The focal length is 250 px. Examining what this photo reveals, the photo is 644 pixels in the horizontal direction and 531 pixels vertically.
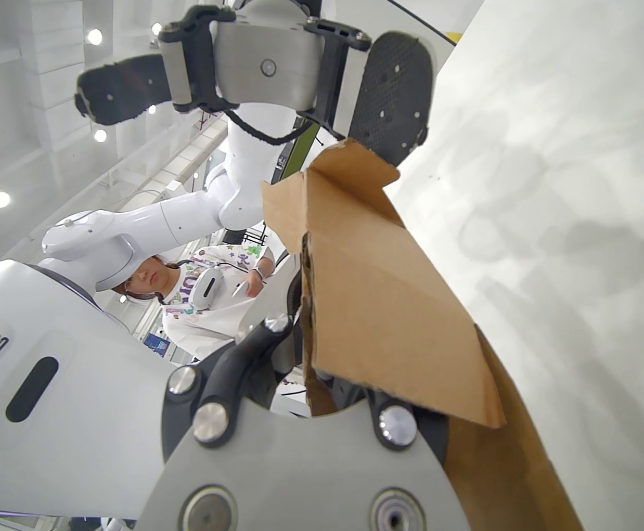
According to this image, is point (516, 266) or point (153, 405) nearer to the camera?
point (516, 266)

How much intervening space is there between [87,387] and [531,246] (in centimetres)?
50.2

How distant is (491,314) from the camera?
0.744 ft

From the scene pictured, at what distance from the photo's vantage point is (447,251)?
0.30m

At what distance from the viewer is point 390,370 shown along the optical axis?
2.76 inches

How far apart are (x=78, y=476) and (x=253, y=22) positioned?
18.51 inches

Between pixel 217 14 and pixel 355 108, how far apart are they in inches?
3.20

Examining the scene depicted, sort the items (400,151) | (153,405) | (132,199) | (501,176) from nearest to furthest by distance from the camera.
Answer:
(400,151) → (501,176) → (153,405) → (132,199)

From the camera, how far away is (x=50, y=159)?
10.981 ft

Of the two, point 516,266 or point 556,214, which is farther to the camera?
point 516,266

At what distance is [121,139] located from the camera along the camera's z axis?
455.9 centimetres

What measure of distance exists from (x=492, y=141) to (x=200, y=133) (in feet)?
24.93

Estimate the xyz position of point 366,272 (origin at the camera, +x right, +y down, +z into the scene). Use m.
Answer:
(0.015, 0.002, 0.088)

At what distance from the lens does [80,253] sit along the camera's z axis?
373mm

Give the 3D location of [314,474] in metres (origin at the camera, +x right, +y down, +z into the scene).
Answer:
(-0.002, 0.045, 0.053)

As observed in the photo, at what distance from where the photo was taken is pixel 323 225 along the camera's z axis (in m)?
0.09

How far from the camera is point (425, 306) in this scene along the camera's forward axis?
0.09m

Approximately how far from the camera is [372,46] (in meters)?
0.09

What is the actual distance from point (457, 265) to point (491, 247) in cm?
4.4

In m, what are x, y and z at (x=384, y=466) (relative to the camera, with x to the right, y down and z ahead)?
(0.013, 0.043, 0.053)

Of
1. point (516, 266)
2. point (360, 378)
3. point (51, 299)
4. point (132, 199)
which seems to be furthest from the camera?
point (132, 199)

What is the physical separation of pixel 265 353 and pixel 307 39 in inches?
5.84

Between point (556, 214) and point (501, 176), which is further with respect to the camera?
point (501, 176)
